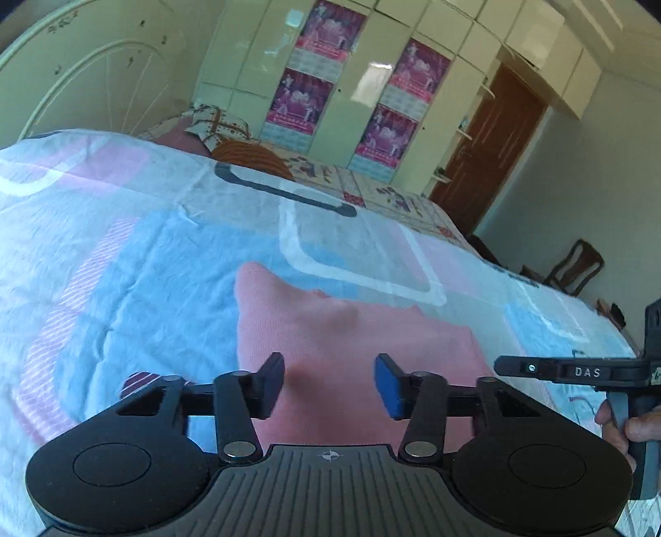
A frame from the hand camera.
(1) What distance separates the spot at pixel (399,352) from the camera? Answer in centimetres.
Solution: 24.4 centimetres
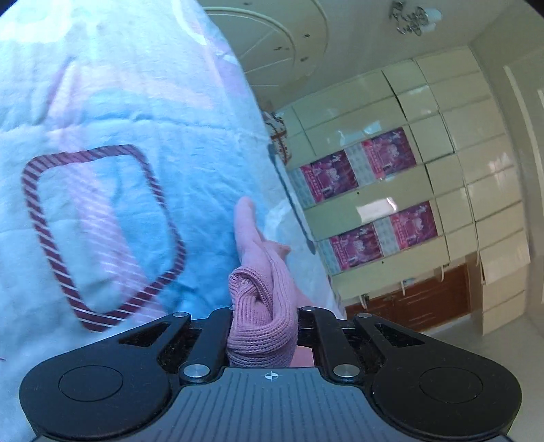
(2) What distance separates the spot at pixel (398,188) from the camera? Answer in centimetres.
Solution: 217.0 centimetres
